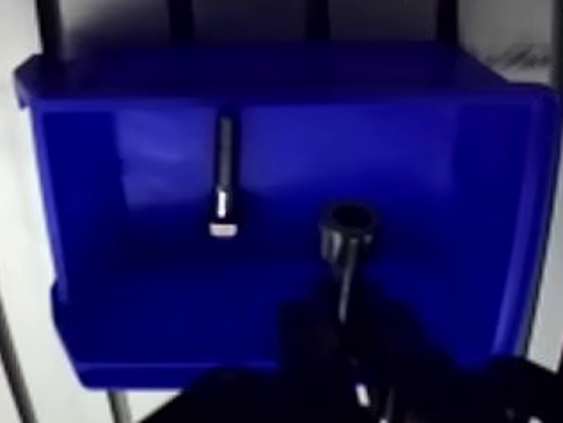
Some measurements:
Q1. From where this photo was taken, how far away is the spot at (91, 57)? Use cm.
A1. It's roughly 23.3 cm from the lens.

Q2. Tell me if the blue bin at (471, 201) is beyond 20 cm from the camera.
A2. yes

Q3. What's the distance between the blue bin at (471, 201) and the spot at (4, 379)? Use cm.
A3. About 23.1 cm apart.

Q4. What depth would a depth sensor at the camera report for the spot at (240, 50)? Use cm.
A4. About 23.7 cm.

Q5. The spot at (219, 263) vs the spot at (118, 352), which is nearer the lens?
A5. Closer: the spot at (118, 352)

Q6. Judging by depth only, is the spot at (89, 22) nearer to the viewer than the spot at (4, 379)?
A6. yes

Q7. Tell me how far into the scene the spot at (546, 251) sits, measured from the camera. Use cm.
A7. 29.8 cm or so.

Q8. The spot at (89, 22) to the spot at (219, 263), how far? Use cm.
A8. About 10.7 cm.

